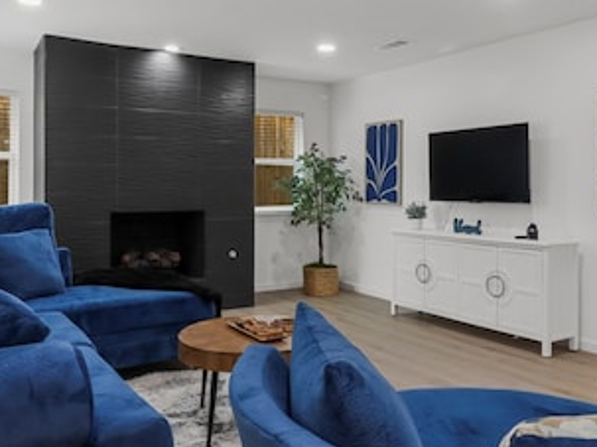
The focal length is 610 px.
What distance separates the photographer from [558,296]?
4.26 metres

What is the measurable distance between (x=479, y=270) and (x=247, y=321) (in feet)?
7.99

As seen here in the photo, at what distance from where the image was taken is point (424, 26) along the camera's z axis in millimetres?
4521

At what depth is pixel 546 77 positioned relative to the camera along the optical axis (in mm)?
4567

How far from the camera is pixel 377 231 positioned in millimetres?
6451

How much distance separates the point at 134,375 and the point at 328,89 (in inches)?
170

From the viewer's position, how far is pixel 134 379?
3658 millimetres

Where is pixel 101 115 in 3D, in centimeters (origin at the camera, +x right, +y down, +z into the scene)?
(-165, -92, 519)

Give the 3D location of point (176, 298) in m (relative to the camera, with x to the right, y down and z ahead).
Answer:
(-0.74, 0.45, 3.80)

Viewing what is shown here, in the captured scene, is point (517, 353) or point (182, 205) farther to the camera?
point (182, 205)

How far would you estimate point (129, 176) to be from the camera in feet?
17.5

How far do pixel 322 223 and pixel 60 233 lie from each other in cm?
268

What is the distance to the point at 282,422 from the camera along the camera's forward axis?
1007 millimetres

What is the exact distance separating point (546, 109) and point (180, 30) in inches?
115

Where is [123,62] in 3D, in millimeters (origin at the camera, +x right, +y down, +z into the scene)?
(-1507, -1402, 5289)

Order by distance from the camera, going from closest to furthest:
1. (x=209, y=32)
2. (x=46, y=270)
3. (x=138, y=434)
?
(x=138, y=434) < (x=46, y=270) < (x=209, y=32)

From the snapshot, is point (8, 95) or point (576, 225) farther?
point (8, 95)

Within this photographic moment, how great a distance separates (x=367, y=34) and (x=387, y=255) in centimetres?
242

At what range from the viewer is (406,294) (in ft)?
17.9

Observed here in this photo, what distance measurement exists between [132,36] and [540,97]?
3.28m

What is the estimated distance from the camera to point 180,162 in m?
5.58

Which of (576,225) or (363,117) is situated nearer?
(576,225)

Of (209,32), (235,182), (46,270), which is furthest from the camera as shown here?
(235,182)
